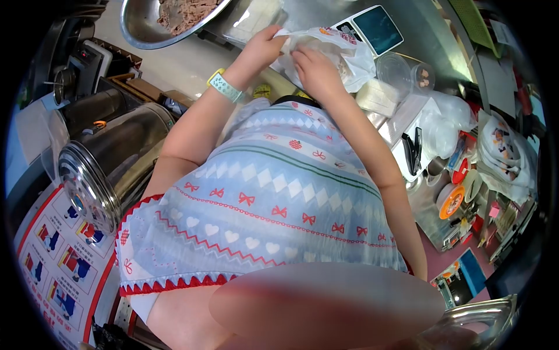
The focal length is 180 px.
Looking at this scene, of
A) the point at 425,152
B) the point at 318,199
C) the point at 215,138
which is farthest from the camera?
the point at 425,152

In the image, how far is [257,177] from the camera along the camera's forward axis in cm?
20.3

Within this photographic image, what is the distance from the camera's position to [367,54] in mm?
289

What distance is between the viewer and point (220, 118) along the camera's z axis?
0.959 feet

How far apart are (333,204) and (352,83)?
0.298m

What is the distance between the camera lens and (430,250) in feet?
3.389

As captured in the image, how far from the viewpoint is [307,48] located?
305mm

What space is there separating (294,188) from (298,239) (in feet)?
0.193

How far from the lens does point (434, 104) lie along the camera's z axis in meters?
0.360

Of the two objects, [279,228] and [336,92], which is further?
[336,92]

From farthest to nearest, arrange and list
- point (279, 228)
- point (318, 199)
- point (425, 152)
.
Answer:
point (425, 152) → point (318, 199) → point (279, 228)

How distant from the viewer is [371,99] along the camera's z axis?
1.489 ft

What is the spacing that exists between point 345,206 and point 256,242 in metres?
0.117

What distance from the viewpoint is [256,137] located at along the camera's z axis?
0.799 ft

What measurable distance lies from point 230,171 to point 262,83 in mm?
1136

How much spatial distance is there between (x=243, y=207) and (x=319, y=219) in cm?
8.7

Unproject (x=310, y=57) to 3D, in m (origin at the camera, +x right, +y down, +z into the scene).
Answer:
(0.065, -0.243, 0.303)

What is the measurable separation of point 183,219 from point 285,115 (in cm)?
29.7

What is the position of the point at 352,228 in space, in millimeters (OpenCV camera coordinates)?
(90, 62, 197)

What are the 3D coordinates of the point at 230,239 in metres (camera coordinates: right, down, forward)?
(-0.047, 0.061, 0.162)

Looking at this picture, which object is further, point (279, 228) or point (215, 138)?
point (215, 138)

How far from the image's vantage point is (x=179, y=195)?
0.177 metres
